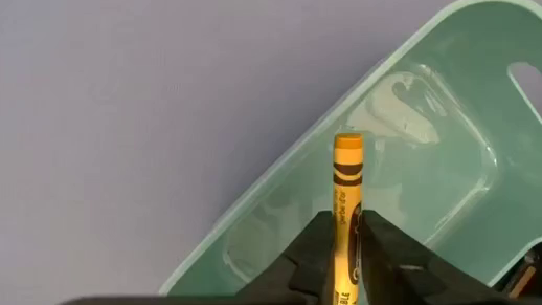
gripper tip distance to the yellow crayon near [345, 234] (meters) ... 0.010
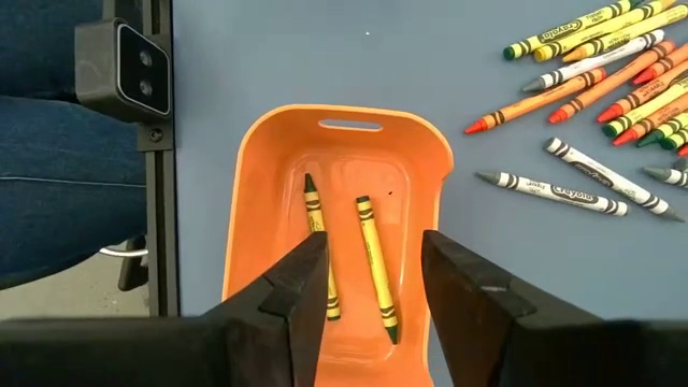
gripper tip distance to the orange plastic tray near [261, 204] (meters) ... 0.105
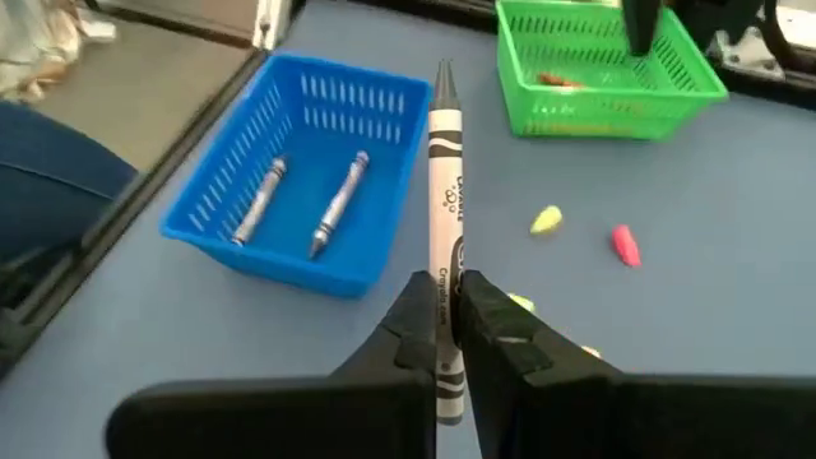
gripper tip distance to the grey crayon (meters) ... 0.024
